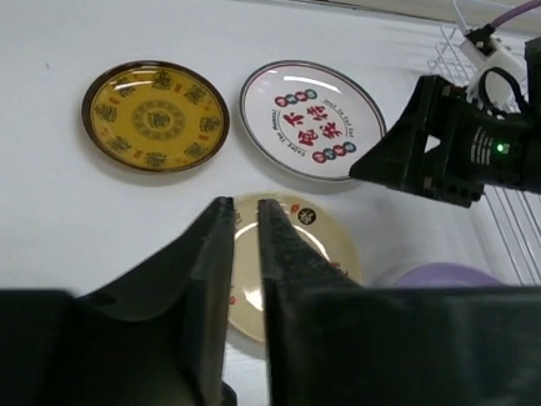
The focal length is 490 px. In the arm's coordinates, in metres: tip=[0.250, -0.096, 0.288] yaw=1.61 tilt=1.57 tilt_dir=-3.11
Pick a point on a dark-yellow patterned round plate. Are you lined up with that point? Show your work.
Dark-yellow patterned round plate: pixel (153, 114)
Going straight down, the gripper lands at: (163, 402)
Offset right in the picture ≈ -0.043 m
Offset up in the picture ≈ 0.265 m
Picture right, in the arm's axes = (cos(yaw), sin(yaw)) = (cos(1.61), sin(1.61)) = (-0.039, 0.999)
Picture up, in the arm's axes = (-sin(yaw), cos(yaw)) = (-0.999, -0.039)
Move = offset right × picture right + offset up × picture up = -0.043 × (-0.039, 0.999) + 0.265 × (-0.999, -0.039) = (-0.263, -0.053) m
Goal = tip + move = (0.250, -0.096) + (-0.263, -0.053) = (-0.013, -0.149) m
Length of the move = √((-0.263)² + (-0.053)²) = 0.268 m
Lined up (within 0.02 m)? 0.268 ≥ 0.02, so no
